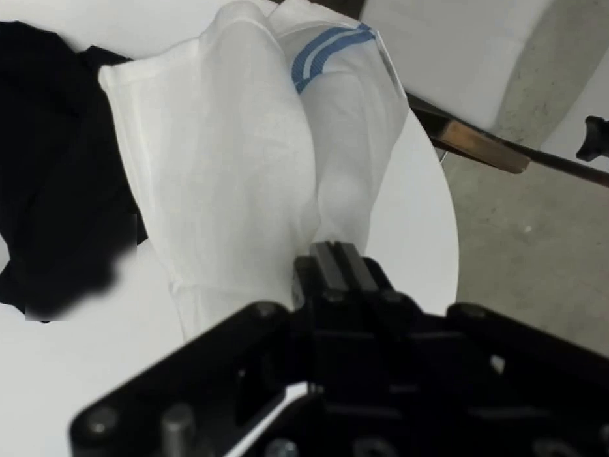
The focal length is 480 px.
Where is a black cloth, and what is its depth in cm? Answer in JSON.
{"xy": [24, 146], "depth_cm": 47.4}
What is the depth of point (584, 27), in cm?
140.3
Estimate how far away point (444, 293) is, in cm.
69.7
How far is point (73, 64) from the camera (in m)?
0.484
